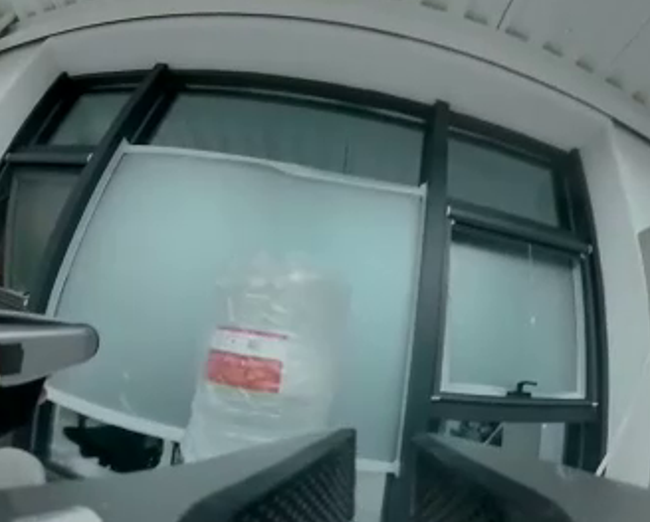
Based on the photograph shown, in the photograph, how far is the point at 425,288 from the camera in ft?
3.684

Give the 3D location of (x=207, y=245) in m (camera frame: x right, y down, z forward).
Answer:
(-0.511, -0.072, 1.289)

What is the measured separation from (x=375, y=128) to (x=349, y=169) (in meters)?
0.352

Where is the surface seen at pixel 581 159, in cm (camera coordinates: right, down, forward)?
(155.3, -67.3, 139.9)

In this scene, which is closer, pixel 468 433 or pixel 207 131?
pixel 468 433

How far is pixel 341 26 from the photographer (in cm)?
130.8

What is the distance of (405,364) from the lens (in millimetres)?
1102

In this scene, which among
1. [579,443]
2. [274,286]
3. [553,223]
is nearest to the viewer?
[274,286]

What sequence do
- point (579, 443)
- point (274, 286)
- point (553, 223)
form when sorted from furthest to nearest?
point (553, 223) → point (579, 443) → point (274, 286)

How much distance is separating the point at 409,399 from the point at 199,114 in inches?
74.06

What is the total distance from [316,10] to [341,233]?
3.785 ft

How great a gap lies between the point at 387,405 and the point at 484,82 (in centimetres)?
164.3

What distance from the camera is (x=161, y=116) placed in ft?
5.551

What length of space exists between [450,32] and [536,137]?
813mm

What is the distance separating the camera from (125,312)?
1.183m

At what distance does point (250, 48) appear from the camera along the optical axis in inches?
58.48

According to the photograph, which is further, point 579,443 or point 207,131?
point 207,131

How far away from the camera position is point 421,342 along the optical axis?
1.053m

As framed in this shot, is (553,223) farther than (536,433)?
Yes

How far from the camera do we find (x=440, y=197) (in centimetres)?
126.6

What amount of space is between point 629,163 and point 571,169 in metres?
0.367

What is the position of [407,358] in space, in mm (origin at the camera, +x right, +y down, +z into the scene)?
(317, 383, 1101)

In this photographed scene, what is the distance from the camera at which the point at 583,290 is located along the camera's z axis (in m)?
1.164
